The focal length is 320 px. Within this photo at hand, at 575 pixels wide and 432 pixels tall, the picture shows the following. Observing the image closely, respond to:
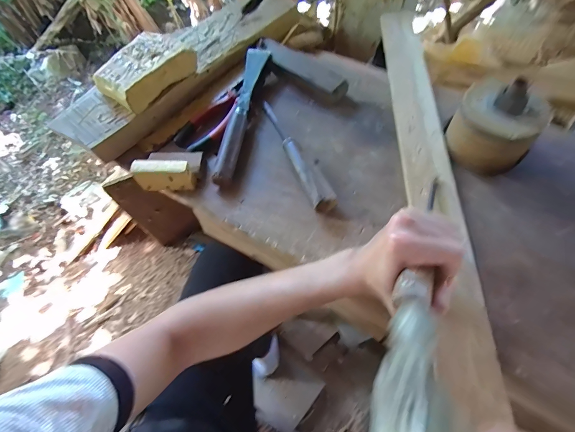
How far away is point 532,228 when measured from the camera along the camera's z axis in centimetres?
39.8

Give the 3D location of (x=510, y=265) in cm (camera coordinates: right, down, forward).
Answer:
(26.6, 5.9, 38.4)

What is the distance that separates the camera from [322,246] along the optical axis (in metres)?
0.411

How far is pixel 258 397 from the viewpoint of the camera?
0.936m

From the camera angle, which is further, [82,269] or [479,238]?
[82,269]

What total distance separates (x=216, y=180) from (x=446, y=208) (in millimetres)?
308

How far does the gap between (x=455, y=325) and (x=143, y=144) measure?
512 mm

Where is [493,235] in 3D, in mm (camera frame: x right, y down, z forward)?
(256, 25, 400)

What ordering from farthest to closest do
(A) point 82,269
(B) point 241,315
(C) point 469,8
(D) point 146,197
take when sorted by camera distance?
(C) point 469,8 → (A) point 82,269 → (D) point 146,197 → (B) point 241,315

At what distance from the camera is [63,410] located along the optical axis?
0.846 feet

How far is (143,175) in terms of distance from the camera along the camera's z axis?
442 mm

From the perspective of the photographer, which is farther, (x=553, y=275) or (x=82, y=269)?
(x=82, y=269)

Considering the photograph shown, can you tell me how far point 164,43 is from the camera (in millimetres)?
506

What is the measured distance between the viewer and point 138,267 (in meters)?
1.327

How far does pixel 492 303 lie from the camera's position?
365 millimetres

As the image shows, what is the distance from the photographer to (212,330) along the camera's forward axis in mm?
371

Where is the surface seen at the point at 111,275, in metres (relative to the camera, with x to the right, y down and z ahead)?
(-0.752, 0.255, 1.377)

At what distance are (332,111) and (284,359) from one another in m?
0.835

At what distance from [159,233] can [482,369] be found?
1123 millimetres

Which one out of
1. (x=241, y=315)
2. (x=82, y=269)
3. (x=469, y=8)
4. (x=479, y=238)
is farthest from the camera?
(x=469, y=8)

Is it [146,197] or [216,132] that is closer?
[216,132]

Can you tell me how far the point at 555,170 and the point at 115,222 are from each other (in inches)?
61.25

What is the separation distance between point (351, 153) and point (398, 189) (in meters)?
0.088
